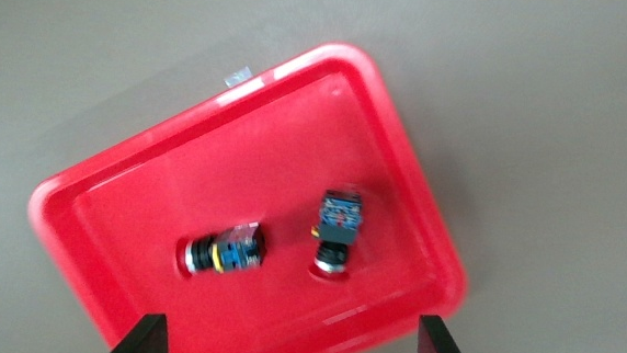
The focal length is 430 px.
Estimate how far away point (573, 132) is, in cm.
36.8
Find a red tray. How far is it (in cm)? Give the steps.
Location: (255, 154)
Edge pixels: (90, 314), (418, 164)
Apparent size = sqrt((418 - 90)^2 + (314 - 164)^2) = 361 px
Real size ≈ 32.7 cm
Depth = focal length * real size / apparent size = 430 * 32.7 / 361 = 39.0 cm
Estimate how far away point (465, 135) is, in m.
0.372
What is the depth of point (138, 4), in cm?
35.8
